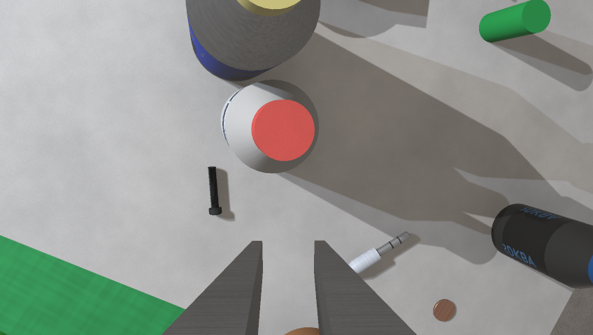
end effector aim correction toward the bottle at (249, 33)	left: 1.5 centimetres / up: 6.1 centimetres
closest to claw, the bottle at (270, 125) or the plug	the bottle
Up/down to aim the gripper at the cylinder (camera frame)	up
